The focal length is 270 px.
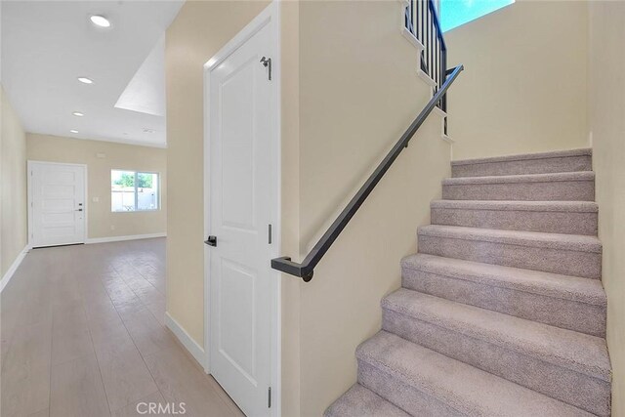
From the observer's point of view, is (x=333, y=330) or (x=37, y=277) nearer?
(x=333, y=330)

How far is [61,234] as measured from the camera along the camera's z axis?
6.69 m

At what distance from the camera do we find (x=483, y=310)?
146 cm

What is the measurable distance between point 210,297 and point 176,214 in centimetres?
90

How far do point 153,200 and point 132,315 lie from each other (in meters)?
6.44

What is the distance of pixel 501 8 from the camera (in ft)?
10.5

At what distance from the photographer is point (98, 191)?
23.7 ft

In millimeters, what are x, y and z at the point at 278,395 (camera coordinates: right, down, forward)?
(-160, 884, 1281)

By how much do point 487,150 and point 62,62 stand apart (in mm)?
5113

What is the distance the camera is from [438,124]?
2336 millimetres

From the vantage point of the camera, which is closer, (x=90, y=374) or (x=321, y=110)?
(x=321, y=110)

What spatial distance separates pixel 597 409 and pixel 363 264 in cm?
103

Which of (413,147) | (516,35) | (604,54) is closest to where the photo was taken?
(604,54)

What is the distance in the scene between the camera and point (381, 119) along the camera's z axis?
1638 millimetres

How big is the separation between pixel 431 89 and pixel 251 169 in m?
1.67

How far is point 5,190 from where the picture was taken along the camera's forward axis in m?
4.02

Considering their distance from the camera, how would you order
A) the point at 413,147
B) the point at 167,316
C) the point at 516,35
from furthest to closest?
the point at 516,35 → the point at 167,316 → the point at 413,147

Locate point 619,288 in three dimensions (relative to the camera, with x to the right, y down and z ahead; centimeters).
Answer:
(106, 28, 94)

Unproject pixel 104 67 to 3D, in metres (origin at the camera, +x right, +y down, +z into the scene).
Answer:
(-2.47, -1.68, 3.22)

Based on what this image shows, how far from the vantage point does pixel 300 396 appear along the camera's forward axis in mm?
1189

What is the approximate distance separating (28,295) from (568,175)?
5.56 m

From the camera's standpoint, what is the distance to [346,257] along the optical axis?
54.5 inches

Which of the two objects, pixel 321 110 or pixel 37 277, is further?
pixel 37 277
